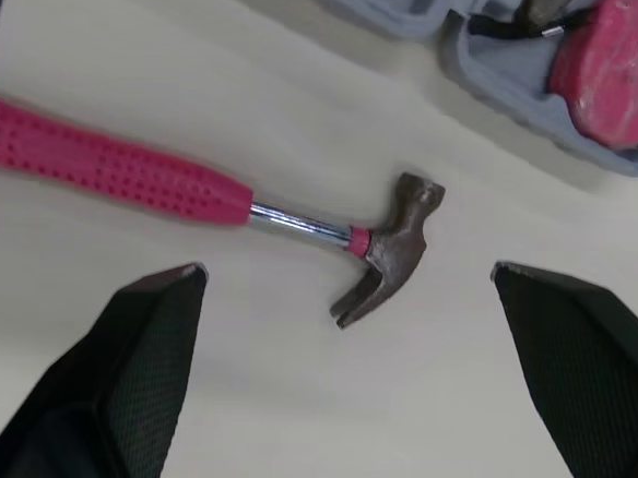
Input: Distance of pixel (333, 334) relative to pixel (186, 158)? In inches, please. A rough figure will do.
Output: 4 inches.
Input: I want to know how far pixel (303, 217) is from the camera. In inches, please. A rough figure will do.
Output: 7 inches.
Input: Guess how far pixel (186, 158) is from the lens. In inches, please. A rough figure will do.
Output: 6 inches.
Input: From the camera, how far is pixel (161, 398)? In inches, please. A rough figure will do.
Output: 3 inches.
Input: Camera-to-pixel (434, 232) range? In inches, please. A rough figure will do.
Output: 8 inches.
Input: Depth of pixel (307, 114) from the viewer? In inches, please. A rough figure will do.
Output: 7 inches.
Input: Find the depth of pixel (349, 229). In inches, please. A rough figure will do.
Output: 7 inches.
